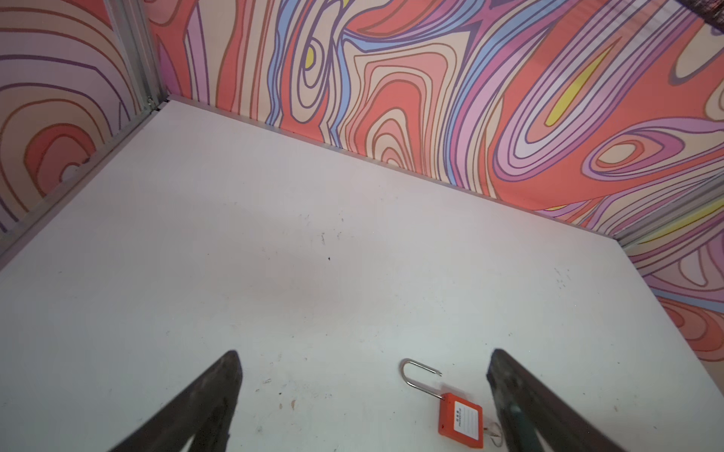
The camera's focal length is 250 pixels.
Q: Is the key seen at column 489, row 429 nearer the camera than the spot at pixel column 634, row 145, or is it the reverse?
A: the key seen at column 489, row 429
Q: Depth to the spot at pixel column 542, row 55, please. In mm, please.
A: 433 millimeters
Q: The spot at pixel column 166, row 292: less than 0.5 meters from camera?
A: yes
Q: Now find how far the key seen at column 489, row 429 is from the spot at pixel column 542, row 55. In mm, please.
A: 544 millimeters
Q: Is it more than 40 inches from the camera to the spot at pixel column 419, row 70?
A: no
